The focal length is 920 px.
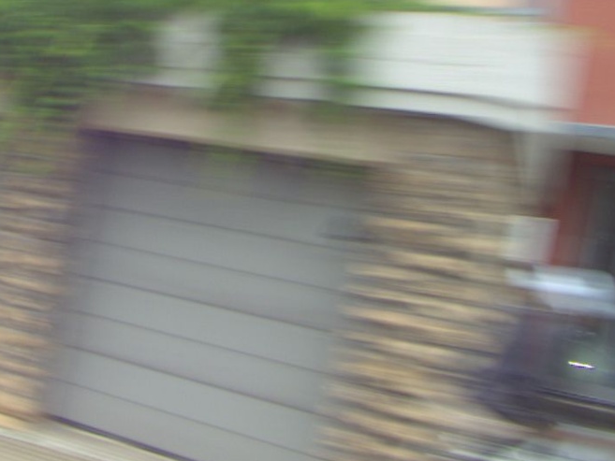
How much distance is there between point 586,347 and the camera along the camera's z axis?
31.0 feet

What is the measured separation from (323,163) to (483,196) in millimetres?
996

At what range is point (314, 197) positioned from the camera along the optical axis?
6.40 meters

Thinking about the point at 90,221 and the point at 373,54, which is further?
the point at 90,221

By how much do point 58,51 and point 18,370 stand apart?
2.28 m

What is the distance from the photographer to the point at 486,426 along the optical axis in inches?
190

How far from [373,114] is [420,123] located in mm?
310

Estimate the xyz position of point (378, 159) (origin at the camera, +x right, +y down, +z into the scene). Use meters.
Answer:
(0.41, -0.43, 6.02)

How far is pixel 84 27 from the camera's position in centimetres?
629

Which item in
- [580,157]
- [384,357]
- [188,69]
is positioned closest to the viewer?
[384,357]

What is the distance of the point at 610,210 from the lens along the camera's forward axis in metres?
9.55

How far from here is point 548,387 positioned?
191 inches

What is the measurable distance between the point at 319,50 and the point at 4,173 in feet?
8.40

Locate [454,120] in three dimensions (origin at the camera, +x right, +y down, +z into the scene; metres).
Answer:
(0.82, -0.62, 5.81)

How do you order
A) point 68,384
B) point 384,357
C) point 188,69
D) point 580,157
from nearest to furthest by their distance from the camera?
point 384,357 < point 188,69 < point 68,384 < point 580,157

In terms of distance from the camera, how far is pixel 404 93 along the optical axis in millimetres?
5849

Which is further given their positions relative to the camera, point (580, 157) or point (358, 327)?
point (580, 157)

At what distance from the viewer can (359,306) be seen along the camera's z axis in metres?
6.24

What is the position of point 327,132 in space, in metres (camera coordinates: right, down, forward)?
(0.10, -0.59, 5.98)

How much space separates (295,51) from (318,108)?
0.43 meters

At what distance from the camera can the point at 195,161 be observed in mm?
6681

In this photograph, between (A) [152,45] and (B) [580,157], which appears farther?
(B) [580,157]

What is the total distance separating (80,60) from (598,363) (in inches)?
230
